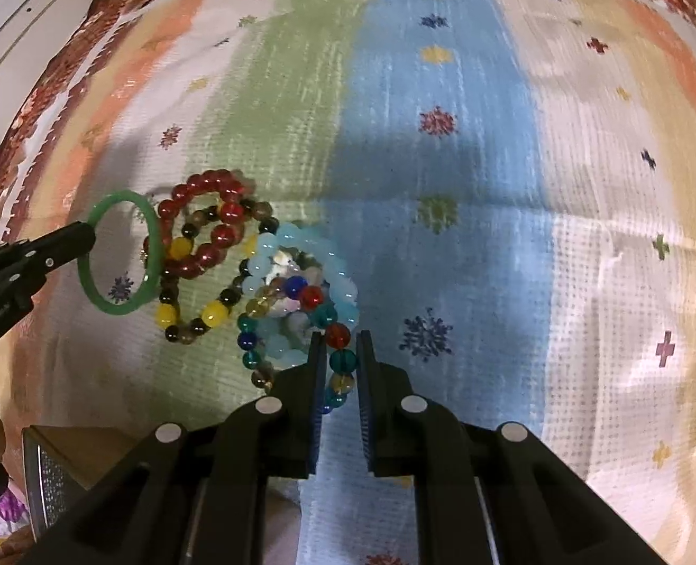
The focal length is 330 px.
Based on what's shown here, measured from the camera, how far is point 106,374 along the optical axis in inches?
6.49

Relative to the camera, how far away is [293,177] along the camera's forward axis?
0.172 metres

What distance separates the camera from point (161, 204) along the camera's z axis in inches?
7.04

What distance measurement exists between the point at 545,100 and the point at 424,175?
0.334ft

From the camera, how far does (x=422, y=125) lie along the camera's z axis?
0.163 metres

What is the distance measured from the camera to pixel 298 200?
16.7 cm

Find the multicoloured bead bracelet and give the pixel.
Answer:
[311,297]

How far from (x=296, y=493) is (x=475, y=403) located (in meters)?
0.094

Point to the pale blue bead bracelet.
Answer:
(264, 261)

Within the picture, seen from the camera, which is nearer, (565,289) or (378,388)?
(378,388)

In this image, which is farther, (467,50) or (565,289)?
(467,50)

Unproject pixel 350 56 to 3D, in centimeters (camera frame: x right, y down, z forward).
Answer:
(0.3, -15.9, 18.9)

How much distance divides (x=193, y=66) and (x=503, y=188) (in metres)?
0.282

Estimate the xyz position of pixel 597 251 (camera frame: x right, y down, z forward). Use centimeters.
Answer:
(12.7, -1.4, 12.9)

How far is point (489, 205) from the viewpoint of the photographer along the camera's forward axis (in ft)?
0.477

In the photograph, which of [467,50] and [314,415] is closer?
[314,415]

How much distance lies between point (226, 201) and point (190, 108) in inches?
4.70

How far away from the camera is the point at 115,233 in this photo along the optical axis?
19.2 cm

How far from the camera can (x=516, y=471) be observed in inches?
2.12
